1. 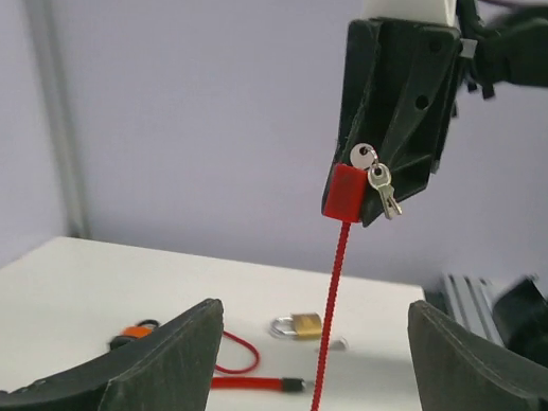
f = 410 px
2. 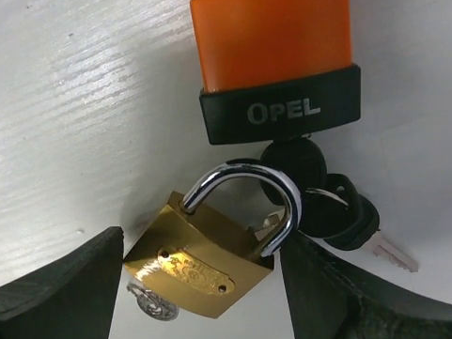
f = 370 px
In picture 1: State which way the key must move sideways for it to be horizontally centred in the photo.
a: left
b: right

a: left

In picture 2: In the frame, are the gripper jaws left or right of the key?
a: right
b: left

b: left

